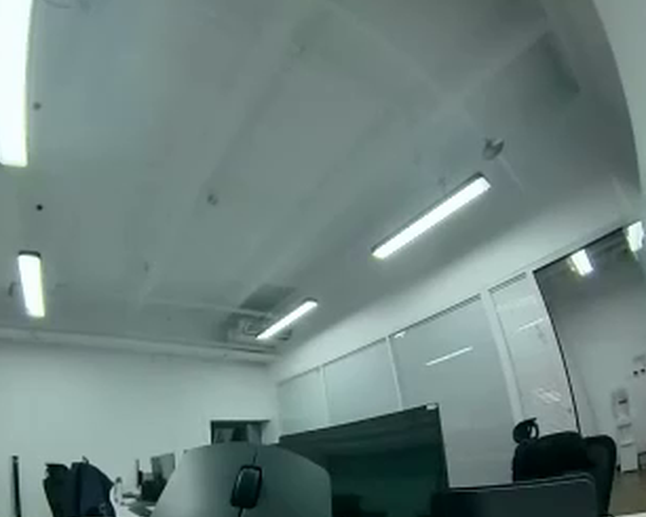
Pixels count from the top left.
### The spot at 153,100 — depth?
259 cm

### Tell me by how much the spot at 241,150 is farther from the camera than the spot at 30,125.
116 cm

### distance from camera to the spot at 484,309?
387 cm

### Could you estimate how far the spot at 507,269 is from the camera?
381 cm

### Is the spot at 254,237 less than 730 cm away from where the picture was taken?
yes

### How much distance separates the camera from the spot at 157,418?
456 cm

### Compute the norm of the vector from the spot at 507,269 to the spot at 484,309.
53 cm

